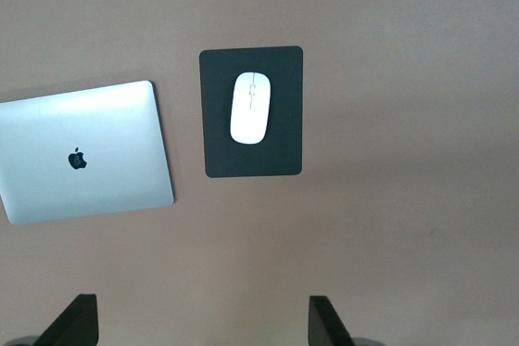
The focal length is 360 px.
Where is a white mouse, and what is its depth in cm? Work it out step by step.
Position in the image: (250, 109)
Endpoints: (246, 143), (254, 72)
Size in pixels = √((254 − 246)² + (143 − 72)²) = 71 px
True size ≈ 11.0 cm
Depth = focal length × true size ÷ size in pixels = 360 × 11.0 ÷ 71 = 55.8 cm
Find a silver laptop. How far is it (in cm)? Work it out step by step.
Position in the image: (81, 153)
Endpoints: (64, 94), (83, 216)
Size in pixels = √((83 − 64)² + (216 − 94)²) = 123 px
True size ≈ 21.1 cm
Depth = focal length × true size ÷ size in pixels = 360 × 21.1 ÷ 123 = 61.8 cm
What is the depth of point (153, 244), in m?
0.657
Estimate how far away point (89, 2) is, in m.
0.554
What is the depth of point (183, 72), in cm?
57.8
